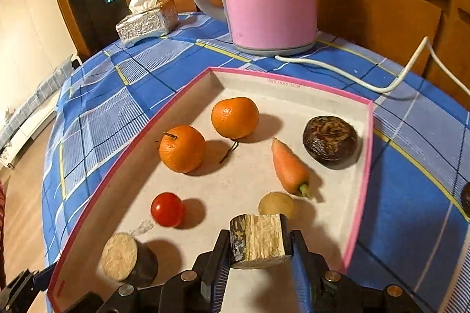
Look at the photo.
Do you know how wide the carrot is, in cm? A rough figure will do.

2 cm

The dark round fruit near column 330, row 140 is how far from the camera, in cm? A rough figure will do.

16 cm

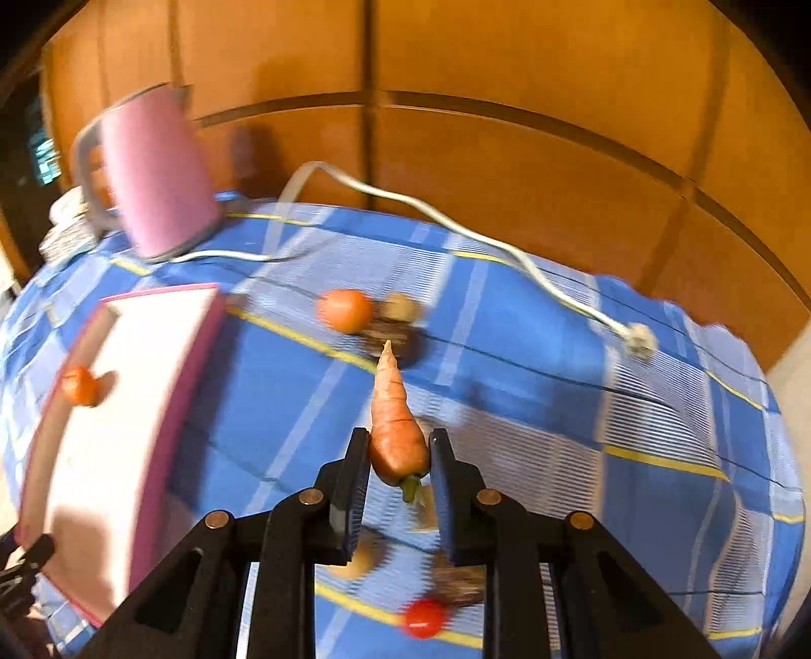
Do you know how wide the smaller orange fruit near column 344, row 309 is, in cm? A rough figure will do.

4 cm

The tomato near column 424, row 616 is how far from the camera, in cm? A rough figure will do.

11 cm

